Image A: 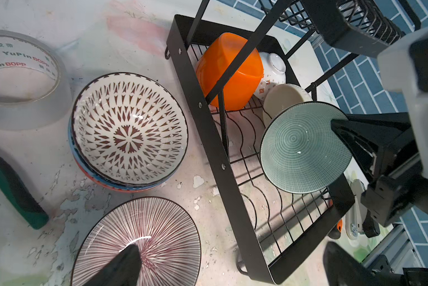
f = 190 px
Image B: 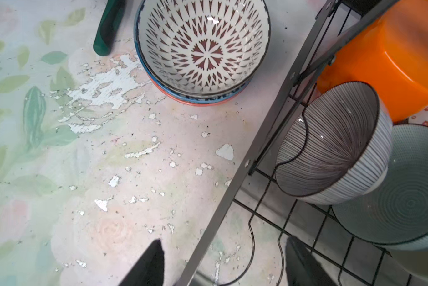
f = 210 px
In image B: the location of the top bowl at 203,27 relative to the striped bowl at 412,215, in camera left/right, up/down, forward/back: 16.9cm left, 16.5cm up and 6.2cm forward
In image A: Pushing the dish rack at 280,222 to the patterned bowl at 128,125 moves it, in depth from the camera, closer
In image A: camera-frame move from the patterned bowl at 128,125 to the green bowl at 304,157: 23.4cm right, 4.0cm down and 3.2cm forward
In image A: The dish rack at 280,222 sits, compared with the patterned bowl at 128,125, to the right in the photo.
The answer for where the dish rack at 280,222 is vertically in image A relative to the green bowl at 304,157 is down.
